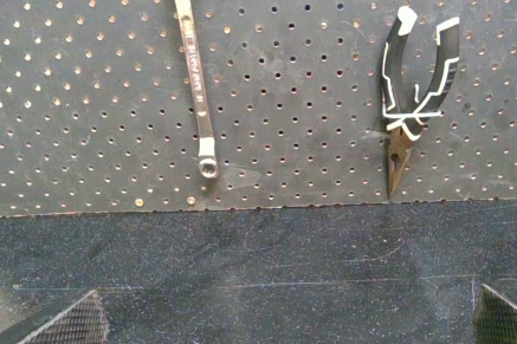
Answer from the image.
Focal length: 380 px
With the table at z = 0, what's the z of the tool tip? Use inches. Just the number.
5.8
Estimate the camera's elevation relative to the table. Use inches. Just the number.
9.0
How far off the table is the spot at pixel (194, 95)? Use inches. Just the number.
4.7
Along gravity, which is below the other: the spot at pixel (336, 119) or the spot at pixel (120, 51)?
spot at pixel (336, 119)
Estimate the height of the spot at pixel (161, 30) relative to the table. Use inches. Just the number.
6.7
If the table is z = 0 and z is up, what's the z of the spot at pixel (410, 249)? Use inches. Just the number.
0.0
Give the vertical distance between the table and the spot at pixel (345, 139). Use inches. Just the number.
2.7
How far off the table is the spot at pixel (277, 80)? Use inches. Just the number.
5.0
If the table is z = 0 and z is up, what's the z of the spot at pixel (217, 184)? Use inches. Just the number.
1.2
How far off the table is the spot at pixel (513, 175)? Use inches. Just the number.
1.1
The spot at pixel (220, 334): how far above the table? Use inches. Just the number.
0.0
